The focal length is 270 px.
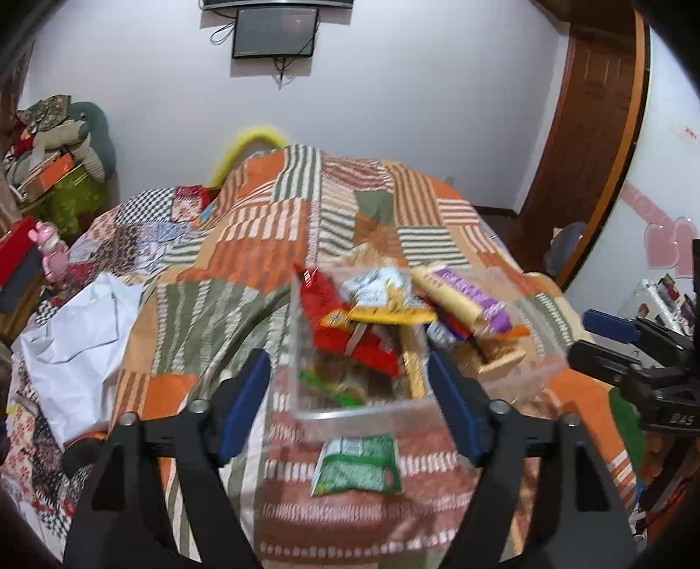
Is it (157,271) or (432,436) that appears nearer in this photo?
(432,436)

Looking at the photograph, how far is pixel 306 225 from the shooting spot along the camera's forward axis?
485 millimetres

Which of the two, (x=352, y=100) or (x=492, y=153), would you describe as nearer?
(x=352, y=100)

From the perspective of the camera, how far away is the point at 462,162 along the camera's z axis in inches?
65.48

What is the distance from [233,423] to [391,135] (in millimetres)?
1664

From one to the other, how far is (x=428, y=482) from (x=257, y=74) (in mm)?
1544

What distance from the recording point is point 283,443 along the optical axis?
0.655ft

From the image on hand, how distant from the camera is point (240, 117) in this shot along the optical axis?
3.666ft

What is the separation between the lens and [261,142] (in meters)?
1.231

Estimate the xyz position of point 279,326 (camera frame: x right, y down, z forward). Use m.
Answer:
(-0.079, 0.049, 0.288)

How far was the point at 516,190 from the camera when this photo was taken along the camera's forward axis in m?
1.955

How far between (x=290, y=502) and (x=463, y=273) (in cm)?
29.8

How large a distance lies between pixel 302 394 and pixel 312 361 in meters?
0.033

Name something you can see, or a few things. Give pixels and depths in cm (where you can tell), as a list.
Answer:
- white bag (78, 342)
- clear plastic bin (367, 412)
- green snack bag (359, 464): 16.4 cm
- wooden door (586, 131)
- patchwork quilt (271, 236): 45.3 cm
- purple-labelled cake roll (463, 293): 22.4 cm

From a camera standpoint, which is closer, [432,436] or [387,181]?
[432,436]

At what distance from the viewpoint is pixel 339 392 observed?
0.690 feet

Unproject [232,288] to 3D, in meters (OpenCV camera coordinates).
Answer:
(-0.139, 0.006, 0.297)

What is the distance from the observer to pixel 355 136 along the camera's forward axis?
4.521 feet
